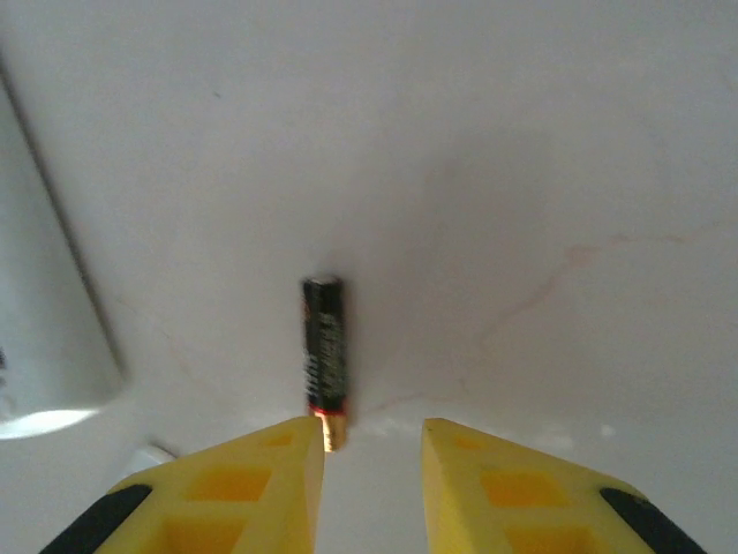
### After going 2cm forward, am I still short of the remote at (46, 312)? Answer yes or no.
yes

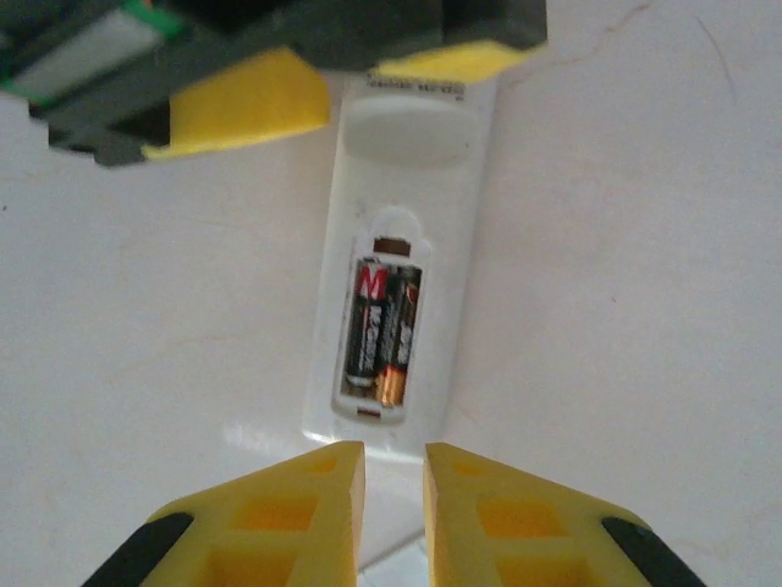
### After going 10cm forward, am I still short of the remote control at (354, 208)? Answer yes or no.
no

